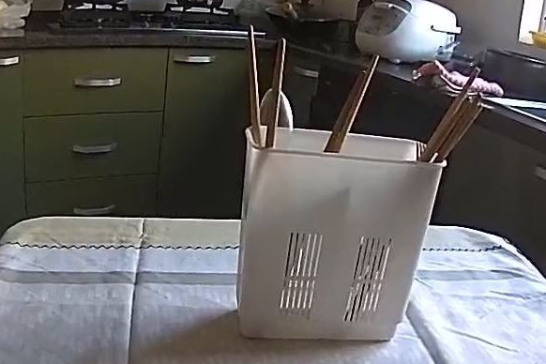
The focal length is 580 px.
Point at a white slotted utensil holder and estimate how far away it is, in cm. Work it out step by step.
Position in the image: (332, 247)
Edges: (241, 230), (423, 241)
Span in pixels = √((423 − 241)² + (241 − 230)²) = 182 px
Physical span ≈ 13.8 cm
Depth = focal length × physical span ÷ span in pixels = 580 × 13.8 ÷ 182 = 44.0 cm
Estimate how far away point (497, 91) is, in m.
1.349
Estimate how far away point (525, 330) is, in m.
0.506
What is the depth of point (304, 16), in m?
2.040
